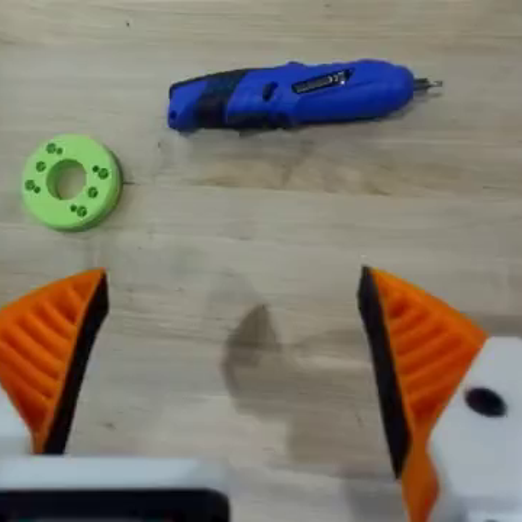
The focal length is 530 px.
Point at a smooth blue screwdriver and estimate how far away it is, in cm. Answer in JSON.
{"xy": [292, 96], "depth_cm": 43.2}
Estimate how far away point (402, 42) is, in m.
0.47
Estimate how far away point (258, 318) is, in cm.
44.4
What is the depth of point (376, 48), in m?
0.47
